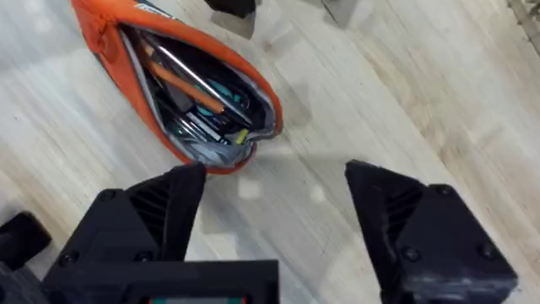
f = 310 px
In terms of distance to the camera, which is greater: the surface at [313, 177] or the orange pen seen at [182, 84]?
surface at [313, 177]
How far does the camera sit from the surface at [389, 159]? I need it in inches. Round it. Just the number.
15
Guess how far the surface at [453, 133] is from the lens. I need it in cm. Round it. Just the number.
38
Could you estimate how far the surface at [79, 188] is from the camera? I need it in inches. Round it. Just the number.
14
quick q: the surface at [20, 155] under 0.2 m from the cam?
no
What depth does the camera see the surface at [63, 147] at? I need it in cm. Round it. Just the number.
34
